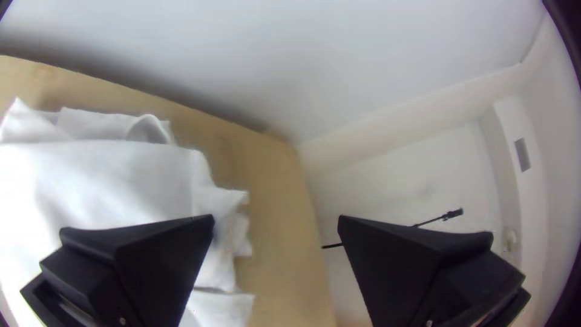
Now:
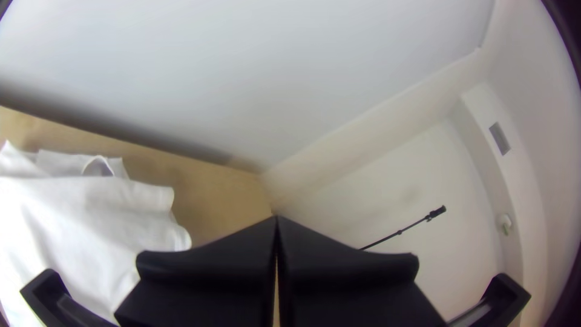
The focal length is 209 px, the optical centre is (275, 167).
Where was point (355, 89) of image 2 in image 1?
[404, 78]
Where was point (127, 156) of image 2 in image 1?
[173, 118]
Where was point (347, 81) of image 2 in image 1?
[400, 69]
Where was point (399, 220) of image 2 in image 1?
[416, 212]
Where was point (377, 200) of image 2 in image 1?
[397, 189]
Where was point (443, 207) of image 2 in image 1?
[460, 209]
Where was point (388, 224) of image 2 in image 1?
[404, 215]
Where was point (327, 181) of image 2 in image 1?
[351, 162]
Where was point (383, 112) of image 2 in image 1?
[422, 104]
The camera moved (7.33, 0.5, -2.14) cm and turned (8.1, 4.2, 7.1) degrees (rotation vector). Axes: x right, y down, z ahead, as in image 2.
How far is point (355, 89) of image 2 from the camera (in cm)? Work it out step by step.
In image 1: (404, 78)
Lens distortion: too large to triangulate
Depth by eye ≈ 60.9 cm
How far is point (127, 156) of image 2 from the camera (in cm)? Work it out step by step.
In image 1: (173, 118)
Lens distortion: too large to triangulate
Depth by eye ≈ 28.8 cm
